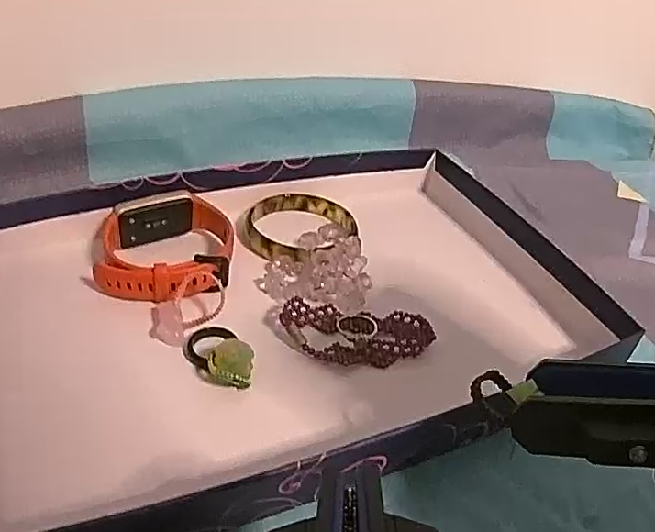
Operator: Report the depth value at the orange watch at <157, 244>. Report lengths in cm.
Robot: Looks like 28.6 centimetres.
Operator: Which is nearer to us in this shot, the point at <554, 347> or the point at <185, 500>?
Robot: The point at <185, 500>, by the look of it.
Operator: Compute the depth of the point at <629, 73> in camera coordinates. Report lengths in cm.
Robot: Approximately 56.1 centimetres.
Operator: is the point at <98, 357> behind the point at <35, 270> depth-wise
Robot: no
